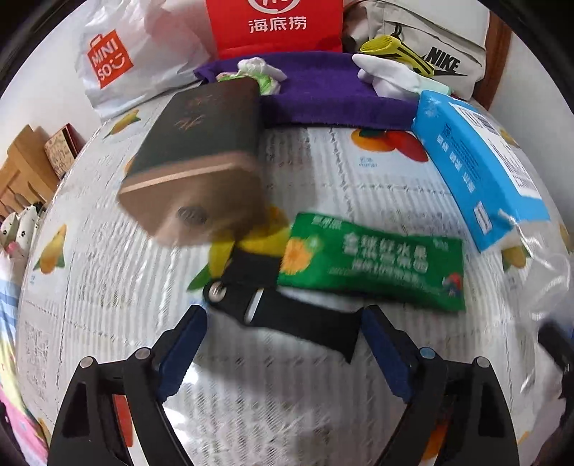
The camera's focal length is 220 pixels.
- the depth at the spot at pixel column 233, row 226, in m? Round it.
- It's roughly 0.12m from the lens.
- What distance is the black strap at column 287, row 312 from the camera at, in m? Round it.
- Roughly 0.12m.
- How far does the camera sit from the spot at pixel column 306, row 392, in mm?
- 97mm.
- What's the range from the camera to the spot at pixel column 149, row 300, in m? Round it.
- Looks like 0.12m.
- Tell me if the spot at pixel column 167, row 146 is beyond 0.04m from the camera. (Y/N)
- Y
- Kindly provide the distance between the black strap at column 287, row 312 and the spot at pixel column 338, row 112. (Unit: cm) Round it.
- 18cm or so.
